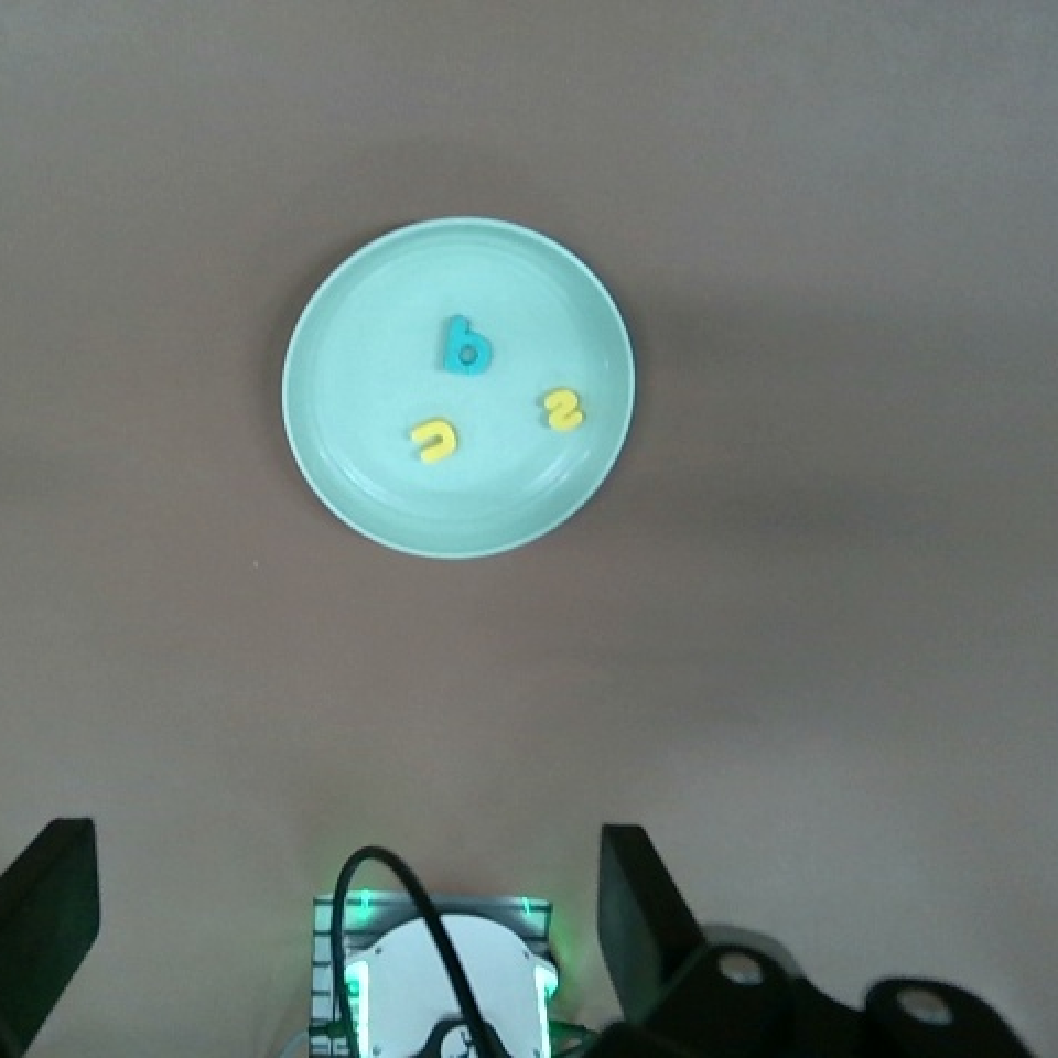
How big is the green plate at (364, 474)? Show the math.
Real span ≈ 19.8 cm
Edges: (283, 389), (635, 389)
Span in the image = 635 − 283 = 352 px
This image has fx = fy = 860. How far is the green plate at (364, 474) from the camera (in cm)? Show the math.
Depth = focal length × real span / span in the image = 860 × 19.8 / 352 = 48.4 cm
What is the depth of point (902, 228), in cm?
46.7
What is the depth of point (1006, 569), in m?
0.568
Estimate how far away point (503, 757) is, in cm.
63.2
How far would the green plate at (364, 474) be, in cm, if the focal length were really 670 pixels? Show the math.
Depth = focal length × real span / span in the image = 670 × 19.8 / 352 = 37.7 cm
